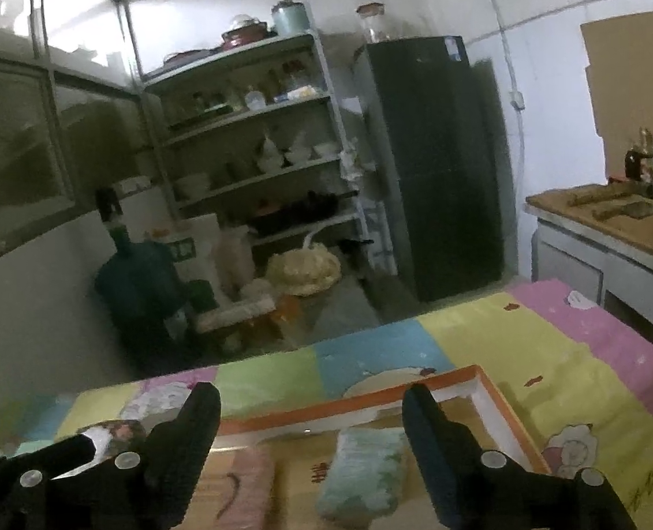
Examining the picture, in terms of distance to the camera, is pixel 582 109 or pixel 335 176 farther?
pixel 335 176

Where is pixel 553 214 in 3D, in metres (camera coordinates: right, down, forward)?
(0.647, -0.157, 0.861)

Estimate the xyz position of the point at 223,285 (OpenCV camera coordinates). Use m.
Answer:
(-0.417, 0.081, 1.403)

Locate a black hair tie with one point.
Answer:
(236, 483)

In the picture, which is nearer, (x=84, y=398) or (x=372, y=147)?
(x=84, y=398)

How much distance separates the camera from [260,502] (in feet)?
0.672

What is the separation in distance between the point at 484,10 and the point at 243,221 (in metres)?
1.852

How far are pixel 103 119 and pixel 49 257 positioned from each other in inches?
39.61

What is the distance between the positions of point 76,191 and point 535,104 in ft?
6.770

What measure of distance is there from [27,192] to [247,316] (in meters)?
0.802

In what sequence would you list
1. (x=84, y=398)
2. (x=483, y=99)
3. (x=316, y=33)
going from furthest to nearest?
(x=483, y=99) > (x=316, y=33) > (x=84, y=398)

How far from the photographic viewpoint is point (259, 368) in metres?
0.407

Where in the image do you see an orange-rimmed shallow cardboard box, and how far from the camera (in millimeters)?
(507, 415), 217 millimeters

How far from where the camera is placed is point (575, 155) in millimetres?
1278

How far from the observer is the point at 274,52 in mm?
1796

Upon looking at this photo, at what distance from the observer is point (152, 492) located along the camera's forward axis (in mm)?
60

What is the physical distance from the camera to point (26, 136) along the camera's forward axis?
2.561 feet

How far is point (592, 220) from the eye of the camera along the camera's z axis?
720mm

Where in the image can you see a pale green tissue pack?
[362,478]

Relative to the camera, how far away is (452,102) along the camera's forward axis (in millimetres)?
1634
